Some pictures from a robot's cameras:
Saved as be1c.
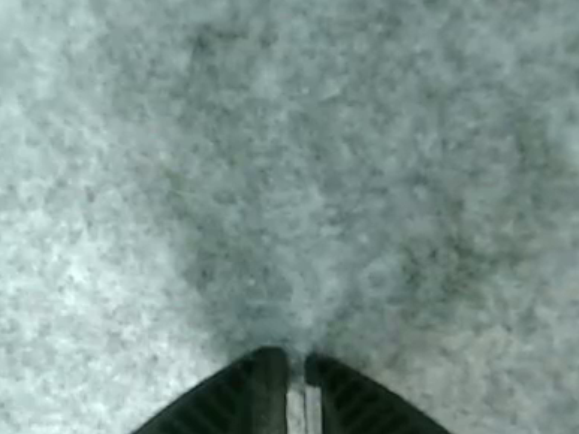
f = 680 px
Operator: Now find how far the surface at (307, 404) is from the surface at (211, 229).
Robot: approx. 0.041 m
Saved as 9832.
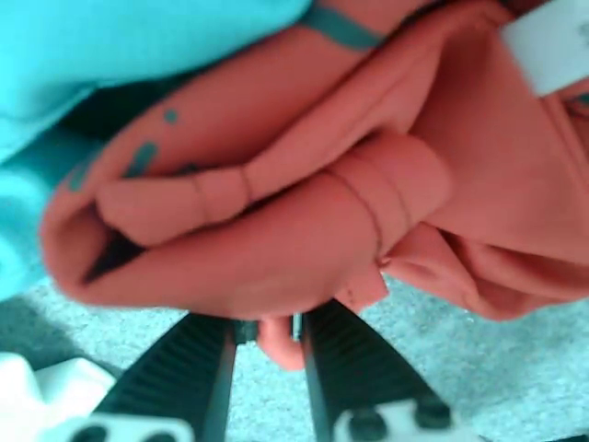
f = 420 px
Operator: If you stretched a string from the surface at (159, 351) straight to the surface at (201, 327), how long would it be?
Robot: approx. 0.013 m
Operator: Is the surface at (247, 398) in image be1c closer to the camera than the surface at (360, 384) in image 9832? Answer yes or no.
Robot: no
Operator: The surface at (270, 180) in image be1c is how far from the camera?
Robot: approx. 0.135 m
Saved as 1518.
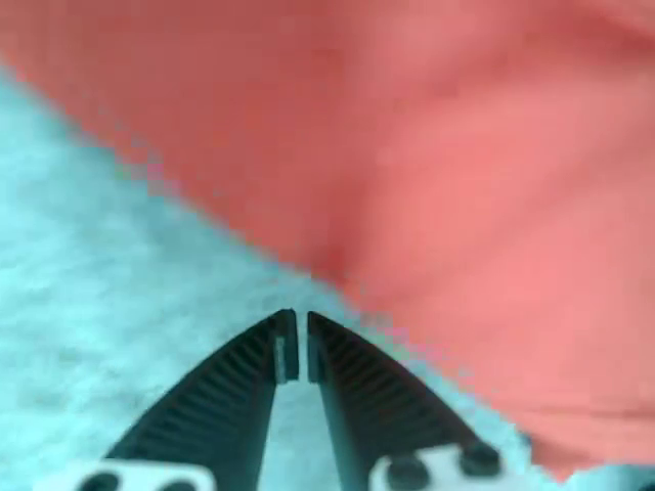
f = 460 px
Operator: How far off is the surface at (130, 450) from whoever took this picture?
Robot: approx. 0.082 m
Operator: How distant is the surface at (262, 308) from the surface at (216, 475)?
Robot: approx. 0.075 m
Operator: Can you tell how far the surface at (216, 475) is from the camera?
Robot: approx. 0.078 m
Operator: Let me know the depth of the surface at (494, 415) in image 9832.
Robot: approx. 0.274 m
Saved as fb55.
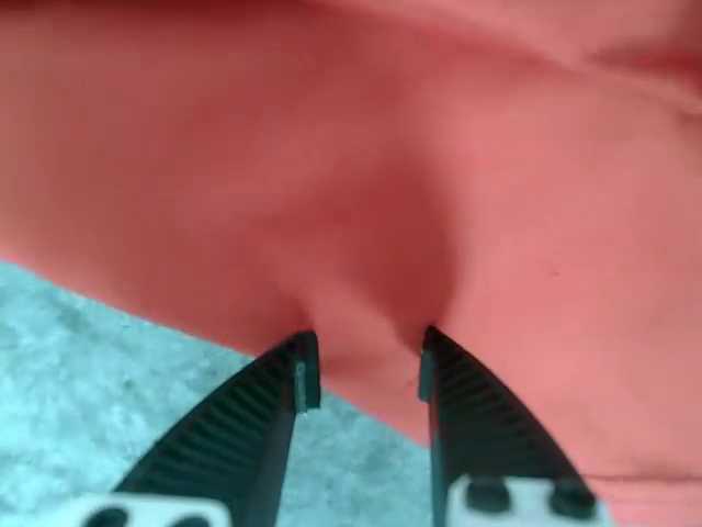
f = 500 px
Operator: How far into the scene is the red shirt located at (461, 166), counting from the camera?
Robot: approx. 0.107 m
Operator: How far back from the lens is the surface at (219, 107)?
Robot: approx. 0.101 m
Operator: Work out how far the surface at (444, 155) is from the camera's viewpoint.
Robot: approx. 0.106 m
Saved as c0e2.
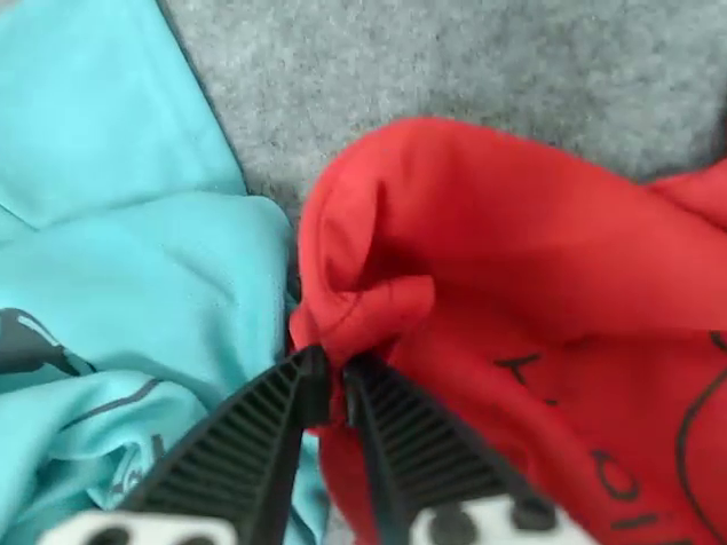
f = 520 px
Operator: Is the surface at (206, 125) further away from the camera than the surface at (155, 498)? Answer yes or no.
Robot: yes
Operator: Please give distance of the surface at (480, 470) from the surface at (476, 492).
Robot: approx. 0.004 m
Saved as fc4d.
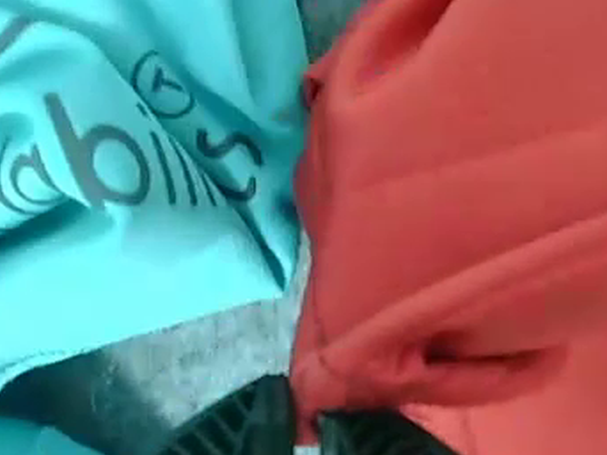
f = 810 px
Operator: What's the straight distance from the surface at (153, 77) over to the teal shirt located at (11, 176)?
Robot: approx. 0.026 m
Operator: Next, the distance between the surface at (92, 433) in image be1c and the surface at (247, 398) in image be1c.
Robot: approx. 0.054 m
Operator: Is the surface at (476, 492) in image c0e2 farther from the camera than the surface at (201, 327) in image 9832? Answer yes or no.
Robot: no
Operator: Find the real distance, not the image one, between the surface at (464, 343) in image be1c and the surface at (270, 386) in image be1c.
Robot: approx. 0.046 m
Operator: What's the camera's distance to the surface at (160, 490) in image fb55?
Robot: approx. 0.082 m
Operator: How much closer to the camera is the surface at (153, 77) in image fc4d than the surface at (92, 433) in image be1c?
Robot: 0.027 m
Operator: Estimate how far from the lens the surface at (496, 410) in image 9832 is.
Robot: approx. 0.273 m
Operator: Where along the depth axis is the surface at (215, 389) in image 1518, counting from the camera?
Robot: approx. 0.098 m
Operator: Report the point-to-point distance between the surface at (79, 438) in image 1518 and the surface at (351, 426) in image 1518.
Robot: approx. 0.157 m
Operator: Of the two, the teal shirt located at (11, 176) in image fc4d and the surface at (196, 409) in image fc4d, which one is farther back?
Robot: the surface at (196, 409) in image fc4d
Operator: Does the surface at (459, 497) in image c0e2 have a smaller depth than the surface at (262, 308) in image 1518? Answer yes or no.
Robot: yes
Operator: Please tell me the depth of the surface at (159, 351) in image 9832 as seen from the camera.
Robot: approx. 0.098 m
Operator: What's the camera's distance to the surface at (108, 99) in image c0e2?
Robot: approx. 0.186 m
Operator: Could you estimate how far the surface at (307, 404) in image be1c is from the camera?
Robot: approx. 0.141 m
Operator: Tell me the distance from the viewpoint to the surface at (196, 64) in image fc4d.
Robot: approx. 0.128 m
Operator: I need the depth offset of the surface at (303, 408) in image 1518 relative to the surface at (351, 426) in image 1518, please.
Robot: approx. 0.092 m
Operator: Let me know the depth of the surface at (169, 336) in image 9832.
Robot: approx. 0.104 m
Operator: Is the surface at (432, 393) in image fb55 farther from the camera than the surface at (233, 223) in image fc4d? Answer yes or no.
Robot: no
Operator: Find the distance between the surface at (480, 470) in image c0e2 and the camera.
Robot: approx. 0.088 m
